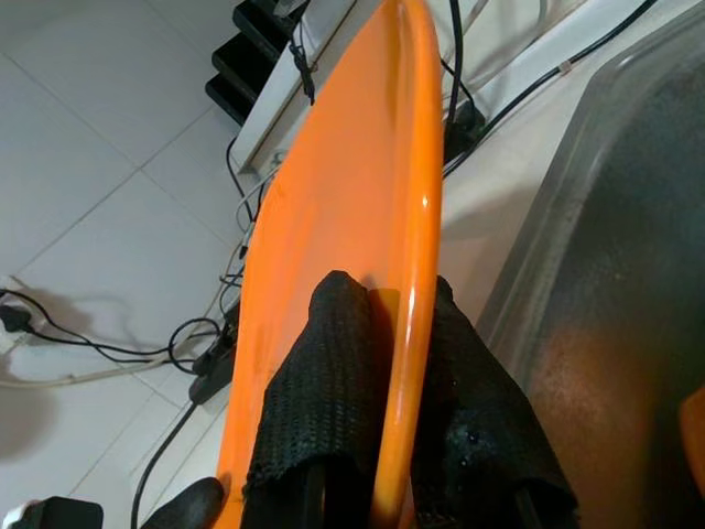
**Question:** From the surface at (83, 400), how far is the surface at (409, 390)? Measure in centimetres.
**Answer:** approximately 77.0 cm

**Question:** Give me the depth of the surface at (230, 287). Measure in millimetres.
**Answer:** approximately 797 mm

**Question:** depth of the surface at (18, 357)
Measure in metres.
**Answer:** approximately 0.640 m

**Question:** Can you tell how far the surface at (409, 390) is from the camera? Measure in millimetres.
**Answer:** approximately 59 mm

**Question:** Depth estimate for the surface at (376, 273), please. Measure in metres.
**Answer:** approximately 0.103 m

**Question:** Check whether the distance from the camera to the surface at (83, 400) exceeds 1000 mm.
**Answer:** no

